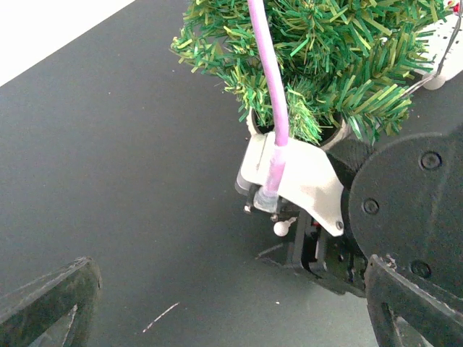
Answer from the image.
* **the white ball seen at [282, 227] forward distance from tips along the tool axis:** 7.1 in
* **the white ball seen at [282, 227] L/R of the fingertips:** Right
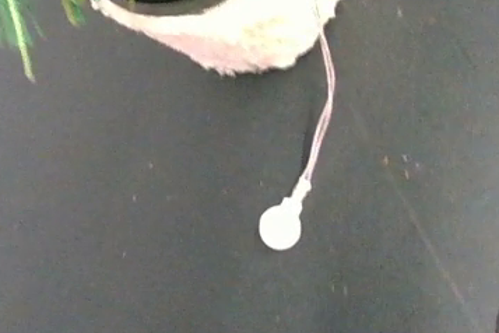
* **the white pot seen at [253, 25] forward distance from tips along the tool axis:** 4.6 in
